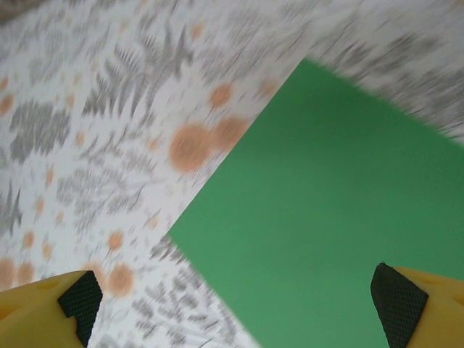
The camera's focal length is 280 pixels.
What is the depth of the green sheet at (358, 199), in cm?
20.0
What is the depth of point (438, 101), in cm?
18.9
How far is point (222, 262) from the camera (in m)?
0.23
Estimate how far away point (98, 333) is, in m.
0.27
